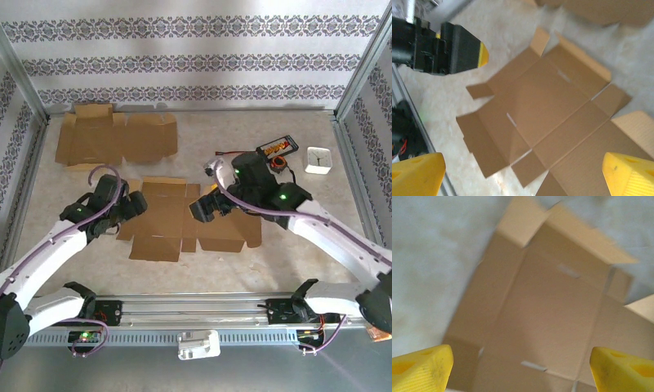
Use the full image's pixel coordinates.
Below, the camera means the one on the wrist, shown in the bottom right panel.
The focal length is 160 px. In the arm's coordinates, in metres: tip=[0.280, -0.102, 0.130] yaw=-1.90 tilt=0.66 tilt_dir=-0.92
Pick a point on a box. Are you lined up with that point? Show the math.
Box: at (548, 306)
Where the gripper would land if lowered straight down: (484, 329)
Error right in the image ≈ 0.089 m
Error up in the image ≈ 0.030 m
Image right, in the arm's axes = (cos(yaw), sin(yaw)) = (cos(-1.90), sin(-1.90)) = (-0.323, -0.946)
Image up, in the arm's axes = (-sin(yaw), cos(yaw)) = (0.946, -0.323)
Move = error right × image right + error up × image up = 0.089 × (-0.323, -0.946) + 0.030 × (0.946, -0.323) = (0.000, -0.094) m
New position = tip + move = (0.280, -0.102) + (0.000, -0.094) = (0.280, -0.196) m
Distance to move = √(0.000² + (-0.094)²) = 0.094 m
Lined up (within 0.02 m)? 0.094 ≥ 0.02, so no
